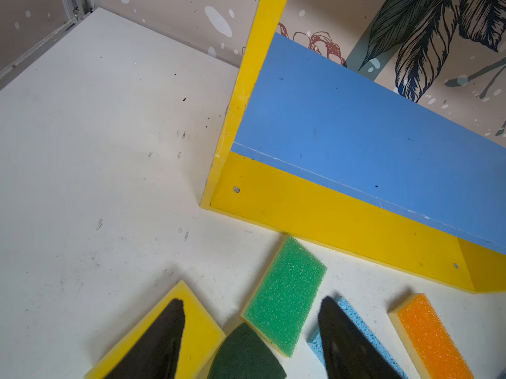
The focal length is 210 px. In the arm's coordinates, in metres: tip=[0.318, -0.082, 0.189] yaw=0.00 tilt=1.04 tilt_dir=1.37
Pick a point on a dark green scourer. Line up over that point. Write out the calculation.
Dark green scourer: at (244, 354)
Going straight down, the gripper lands at: (200, 316)
Gap right in the picture ≈ 0.049 m
Gap up in the picture ≈ -0.032 m
Picture right, in the arm's axes = (cos(yaw), sin(yaw)) = (cos(0.00), sin(0.00)) = (1.000, 0.000)
Picture up, in the arm's axes = (-sin(yaw), cos(yaw)) = (0.000, 1.000)
Move = gap right · picture right + gap up · picture up = 0.049 · (1.000, 0.000) + (-0.032) · (0.000, 1.000) = (0.049, -0.032) m
Target = tip + move = (0.318, -0.082) + (0.049, -0.032) = (0.367, -0.114) m
Distance to move = √(0.049² + (-0.032)²) = 0.059 m
Already lined up (within 0.02 m)? 0.059 ≥ 0.02, so no
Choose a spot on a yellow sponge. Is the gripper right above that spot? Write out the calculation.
Yellow sponge: at (201, 324)
Going straight down, the gripper lands at: (200, 316)
Gap right in the picture ≈ 0.002 m
Gap up in the picture ≈ -0.007 m
Picture right, in the arm's axes = (cos(yaw), sin(yaw)) = (cos(0.00), sin(0.00)) = (1.000, 0.000)
Picture up, in the arm's axes = (-sin(yaw), cos(yaw)) = (0.000, 1.000)
Move = gap right · picture right + gap up · picture up = 0.002 · (1.000, 0.000) + (-0.007) · (0.000, 1.000) = (0.002, -0.007) m
Target = tip + move = (0.318, -0.082) + (0.002, -0.007) = (0.320, -0.089) m
Distance to move = √(0.002² + (-0.007)²) = 0.007 m
Lined up (within 0.02 m)? 0.007 < 0.02, so yes
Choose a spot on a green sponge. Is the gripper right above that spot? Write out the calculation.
Green sponge: at (286, 292)
Going straight down, the gripper lands at: (200, 316)
Gap right in the picture ≈ 0.104 m
Gap up in the picture ≈ 0.024 m
Picture right, in the arm's axes = (cos(yaw), sin(yaw)) = (cos(0.00), sin(0.00)) = (1.000, 0.000)
Picture up, in the arm's axes = (-sin(yaw), cos(yaw)) = (0.000, 1.000)
Move = gap right · picture right + gap up · picture up = 0.104 · (1.000, 0.000) + 0.024 · (0.000, 1.000) = (0.104, 0.024) m
Target = tip + move = (0.318, -0.082) + (0.104, 0.024) = (0.422, -0.058) m
Distance to move = √(0.104² + 0.024²) = 0.107 m
Lined up (within 0.02 m)? 0.107 ≥ 0.02, so no
